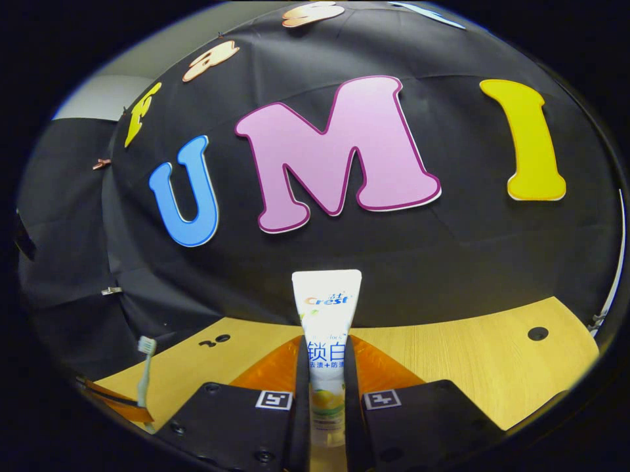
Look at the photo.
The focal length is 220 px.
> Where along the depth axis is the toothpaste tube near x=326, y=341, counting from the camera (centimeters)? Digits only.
12
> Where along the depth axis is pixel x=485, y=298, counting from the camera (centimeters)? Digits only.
33
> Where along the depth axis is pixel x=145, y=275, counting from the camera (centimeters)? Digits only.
63
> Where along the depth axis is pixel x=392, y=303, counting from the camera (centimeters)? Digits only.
43
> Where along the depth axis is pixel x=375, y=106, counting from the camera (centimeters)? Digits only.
31
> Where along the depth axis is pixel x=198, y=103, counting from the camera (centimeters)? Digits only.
43
